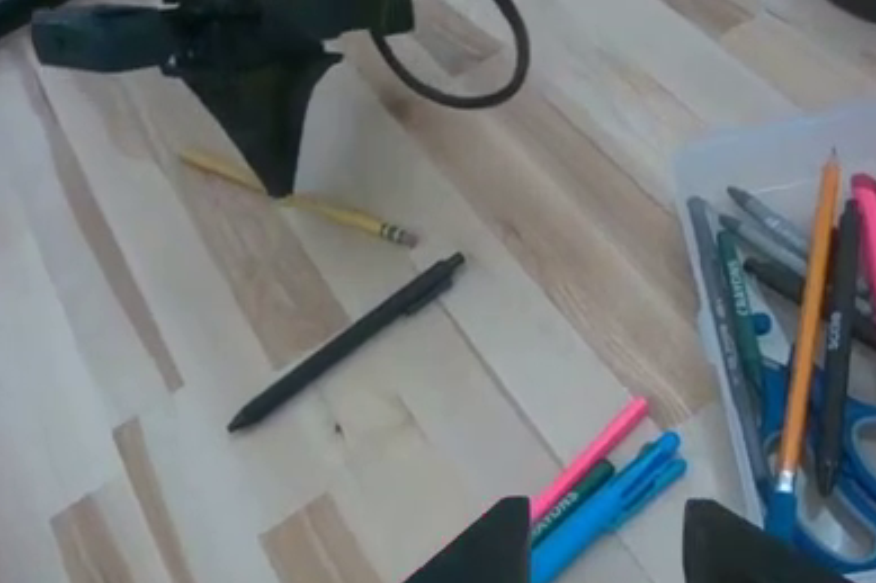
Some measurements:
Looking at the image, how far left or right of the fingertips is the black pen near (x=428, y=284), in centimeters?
Maybe 6.8 cm left.
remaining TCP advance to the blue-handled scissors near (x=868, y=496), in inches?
Around 6.4 in forward.
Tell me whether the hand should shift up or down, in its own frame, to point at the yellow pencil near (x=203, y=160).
For pointing at the yellow pencil near (x=203, y=160), the required vertical shift in the end effector's frame is up.
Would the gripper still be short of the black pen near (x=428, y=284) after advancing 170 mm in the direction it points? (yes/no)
yes
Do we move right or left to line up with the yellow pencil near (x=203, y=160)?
Left.
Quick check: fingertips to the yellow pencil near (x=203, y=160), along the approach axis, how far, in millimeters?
That'd be 372 mm.
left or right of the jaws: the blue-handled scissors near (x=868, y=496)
Right, that's it.
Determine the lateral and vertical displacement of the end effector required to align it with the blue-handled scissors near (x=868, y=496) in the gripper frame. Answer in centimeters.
It's 12.0 cm right and 8.2 cm down in the gripper's frame.
